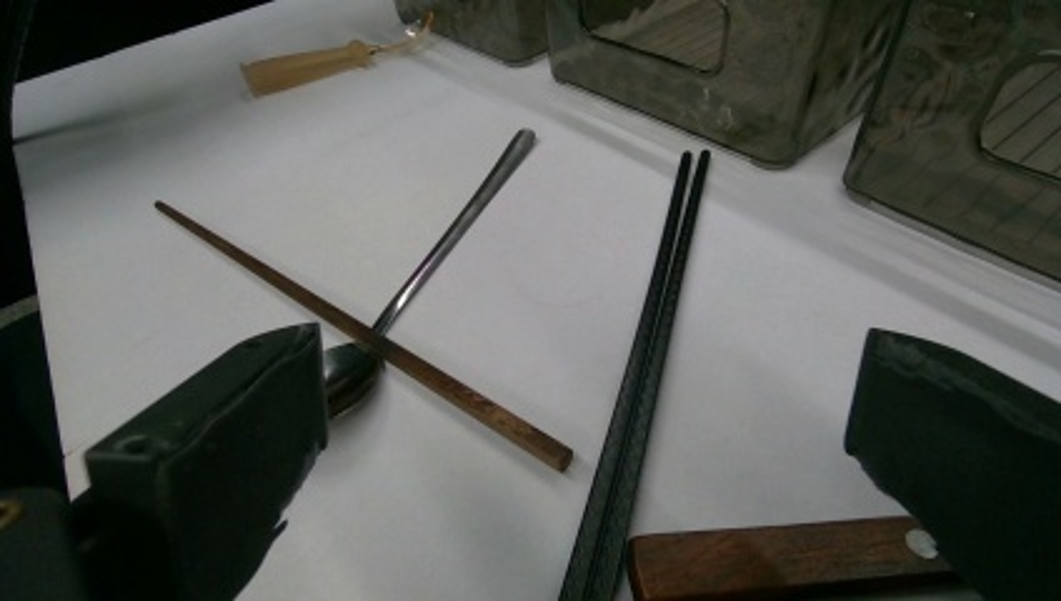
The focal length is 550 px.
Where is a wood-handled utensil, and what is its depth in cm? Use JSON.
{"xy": [776, 557], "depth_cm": 11.7}
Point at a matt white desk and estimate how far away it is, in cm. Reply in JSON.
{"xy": [188, 301], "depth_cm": 22.1}
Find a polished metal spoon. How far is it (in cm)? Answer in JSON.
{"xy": [439, 249], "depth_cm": 21.8}
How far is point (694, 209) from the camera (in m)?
0.210
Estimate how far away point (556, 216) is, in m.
0.222
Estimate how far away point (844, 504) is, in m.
0.131
